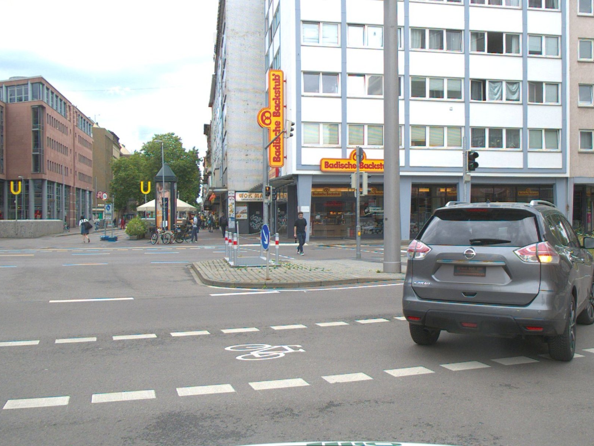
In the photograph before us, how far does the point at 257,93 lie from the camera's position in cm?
4867

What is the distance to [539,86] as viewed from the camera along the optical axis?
40.3m

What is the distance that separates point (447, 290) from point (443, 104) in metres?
31.8

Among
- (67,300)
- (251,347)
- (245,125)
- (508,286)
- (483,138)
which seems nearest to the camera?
(508,286)

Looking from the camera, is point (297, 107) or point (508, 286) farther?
point (297, 107)

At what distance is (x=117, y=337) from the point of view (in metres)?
7.73

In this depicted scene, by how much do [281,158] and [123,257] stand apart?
14.4m

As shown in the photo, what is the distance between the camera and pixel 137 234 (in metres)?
44.9

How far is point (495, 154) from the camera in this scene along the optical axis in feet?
120

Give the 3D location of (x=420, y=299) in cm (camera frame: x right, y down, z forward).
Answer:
(130, 77, 627)

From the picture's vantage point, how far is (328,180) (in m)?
35.4

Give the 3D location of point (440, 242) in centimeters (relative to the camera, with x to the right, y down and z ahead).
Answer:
(167, 21, 688)

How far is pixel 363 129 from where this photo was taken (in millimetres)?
35444

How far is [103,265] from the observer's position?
2091 cm

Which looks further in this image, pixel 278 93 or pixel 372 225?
pixel 372 225

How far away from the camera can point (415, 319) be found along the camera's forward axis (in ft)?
20.9

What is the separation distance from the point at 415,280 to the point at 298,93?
2923 cm

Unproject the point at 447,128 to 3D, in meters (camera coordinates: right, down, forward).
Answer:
(9.17, -5.50, 36.26)

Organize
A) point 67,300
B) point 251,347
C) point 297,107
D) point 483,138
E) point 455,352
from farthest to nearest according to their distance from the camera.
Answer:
point 483,138
point 297,107
point 67,300
point 251,347
point 455,352

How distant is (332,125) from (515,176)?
12195mm

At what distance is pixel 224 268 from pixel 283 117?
66.7ft

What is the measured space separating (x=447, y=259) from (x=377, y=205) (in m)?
35.2

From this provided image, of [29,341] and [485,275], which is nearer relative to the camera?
[485,275]
